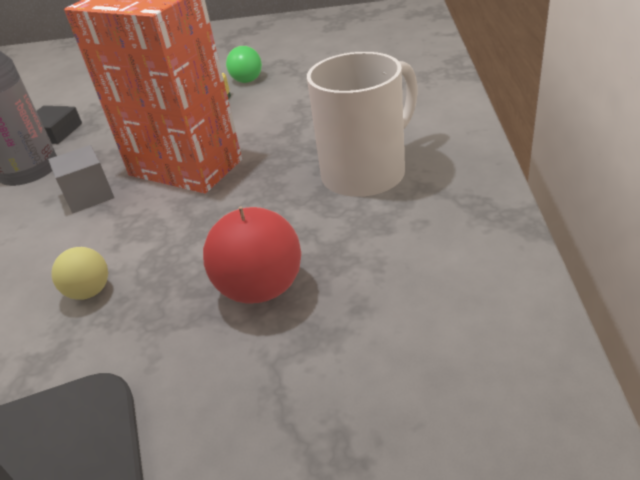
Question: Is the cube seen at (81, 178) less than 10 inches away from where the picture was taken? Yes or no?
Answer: no

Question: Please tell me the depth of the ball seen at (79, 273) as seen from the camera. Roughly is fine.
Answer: 17 inches

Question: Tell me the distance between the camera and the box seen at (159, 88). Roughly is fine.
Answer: 19 inches

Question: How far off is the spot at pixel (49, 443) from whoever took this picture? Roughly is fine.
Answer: 14 inches

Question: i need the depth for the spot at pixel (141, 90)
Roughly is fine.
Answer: 20 inches

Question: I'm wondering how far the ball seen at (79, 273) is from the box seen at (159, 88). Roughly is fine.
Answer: 7 inches

